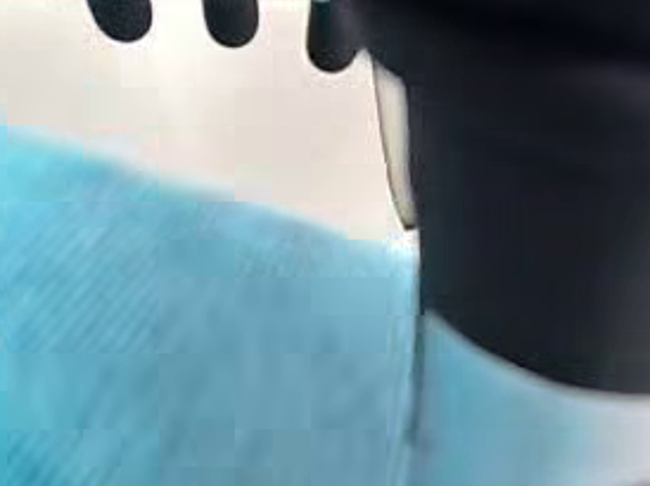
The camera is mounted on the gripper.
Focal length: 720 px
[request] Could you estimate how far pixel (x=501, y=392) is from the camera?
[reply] about 2.7 inches
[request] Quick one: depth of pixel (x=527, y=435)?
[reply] about 2.7 inches
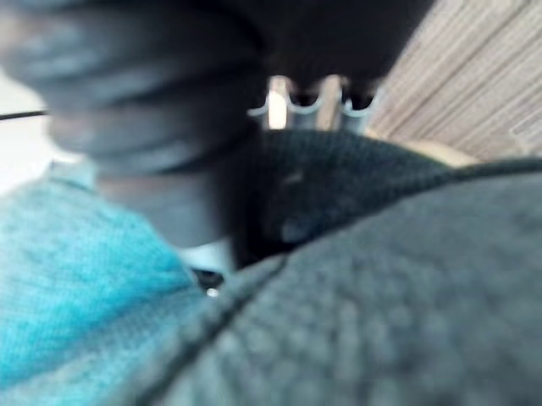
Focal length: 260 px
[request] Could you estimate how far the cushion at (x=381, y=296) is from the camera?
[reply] about 2.1 inches
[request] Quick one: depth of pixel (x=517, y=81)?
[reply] about 17.7 inches
